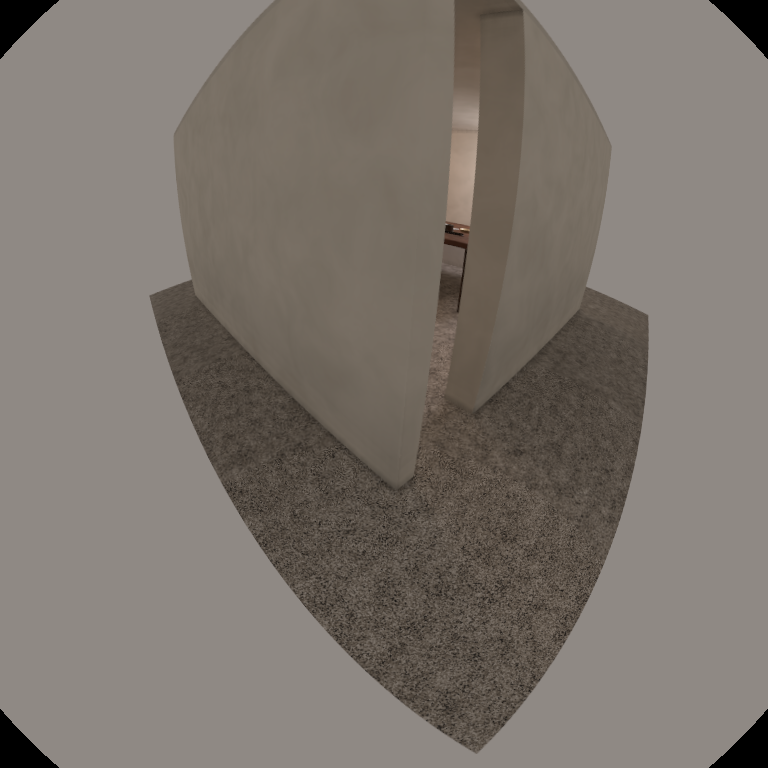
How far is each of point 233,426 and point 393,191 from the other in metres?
1.552

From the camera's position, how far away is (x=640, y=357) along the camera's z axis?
8.308ft

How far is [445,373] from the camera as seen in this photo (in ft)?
7.053

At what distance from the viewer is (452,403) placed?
1.889 m

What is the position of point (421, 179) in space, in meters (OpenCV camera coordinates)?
(0.091, -0.494, 0.614)

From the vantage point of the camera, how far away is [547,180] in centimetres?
119.6

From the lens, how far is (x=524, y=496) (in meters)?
1.329

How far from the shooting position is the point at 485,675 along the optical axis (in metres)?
0.682

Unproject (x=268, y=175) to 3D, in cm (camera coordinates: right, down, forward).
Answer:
(-51.7, -93.4, 106.6)

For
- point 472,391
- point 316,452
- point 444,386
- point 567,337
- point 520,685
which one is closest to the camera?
point 520,685

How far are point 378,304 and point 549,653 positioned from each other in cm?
145.5

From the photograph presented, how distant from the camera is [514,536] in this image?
1.159 metres

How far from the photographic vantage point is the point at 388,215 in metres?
0.735

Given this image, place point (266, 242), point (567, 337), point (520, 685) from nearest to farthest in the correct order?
point (520, 685) → point (266, 242) → point (567, 337)

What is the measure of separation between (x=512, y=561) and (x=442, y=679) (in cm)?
58.0

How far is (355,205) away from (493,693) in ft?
5.613

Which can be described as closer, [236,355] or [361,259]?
[361,259]

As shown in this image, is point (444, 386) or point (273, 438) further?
point (444, 386)

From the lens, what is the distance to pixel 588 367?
2.299 metres

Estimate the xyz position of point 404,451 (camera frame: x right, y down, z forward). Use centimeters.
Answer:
(8.4, 27.8, 122.6)

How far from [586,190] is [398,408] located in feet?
8.238

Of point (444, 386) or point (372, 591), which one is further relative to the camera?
point (444, 386)

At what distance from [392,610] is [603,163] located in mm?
4056
